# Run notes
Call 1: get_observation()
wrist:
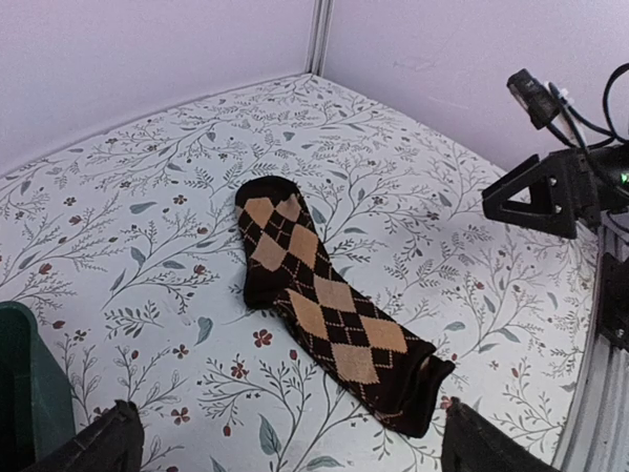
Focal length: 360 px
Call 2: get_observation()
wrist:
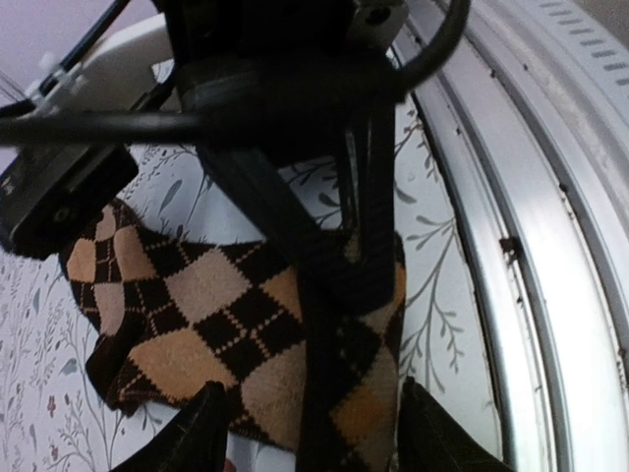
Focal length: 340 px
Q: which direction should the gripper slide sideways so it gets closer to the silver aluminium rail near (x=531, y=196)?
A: right
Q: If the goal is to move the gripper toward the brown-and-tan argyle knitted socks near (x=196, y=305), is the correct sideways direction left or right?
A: left
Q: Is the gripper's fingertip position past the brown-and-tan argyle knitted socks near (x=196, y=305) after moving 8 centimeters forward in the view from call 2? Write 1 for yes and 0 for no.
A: 1
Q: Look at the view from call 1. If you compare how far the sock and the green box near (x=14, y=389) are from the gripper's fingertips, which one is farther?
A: the green box
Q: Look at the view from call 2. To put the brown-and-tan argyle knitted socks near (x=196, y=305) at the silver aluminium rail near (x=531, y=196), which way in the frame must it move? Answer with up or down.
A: up
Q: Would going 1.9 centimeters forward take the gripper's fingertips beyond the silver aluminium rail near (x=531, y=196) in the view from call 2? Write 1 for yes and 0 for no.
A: 0
